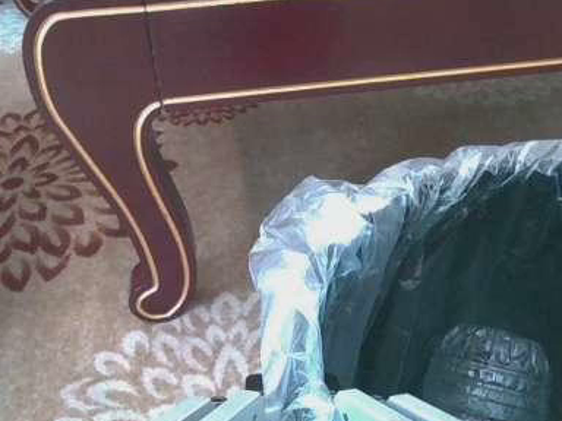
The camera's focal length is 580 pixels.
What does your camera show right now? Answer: A dark bin with a clear plastic liner stands on a patterned carpet beside dark red furniture with gold trim, with gripper jaws at the bottom edge.
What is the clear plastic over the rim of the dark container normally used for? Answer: Lining a bin
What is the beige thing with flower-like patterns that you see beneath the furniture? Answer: It is a carpet.
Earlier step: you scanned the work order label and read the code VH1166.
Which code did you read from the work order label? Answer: VH1166
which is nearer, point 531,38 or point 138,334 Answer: Point 531,38
